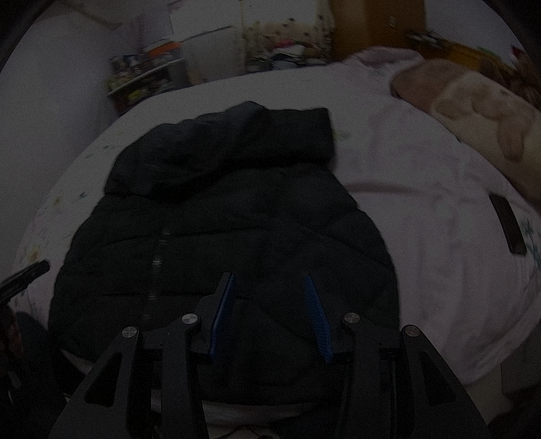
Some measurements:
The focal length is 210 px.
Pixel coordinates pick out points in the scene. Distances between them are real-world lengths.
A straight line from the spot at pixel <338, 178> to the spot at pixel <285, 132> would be 117 mm long.
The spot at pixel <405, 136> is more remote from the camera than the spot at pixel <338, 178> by 69 mm.
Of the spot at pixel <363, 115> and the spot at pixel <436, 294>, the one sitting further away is the spot at pixel <363, 115>.
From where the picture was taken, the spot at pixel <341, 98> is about 545 mm away.
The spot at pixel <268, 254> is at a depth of 196 mm.
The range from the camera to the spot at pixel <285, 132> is 320 mm.
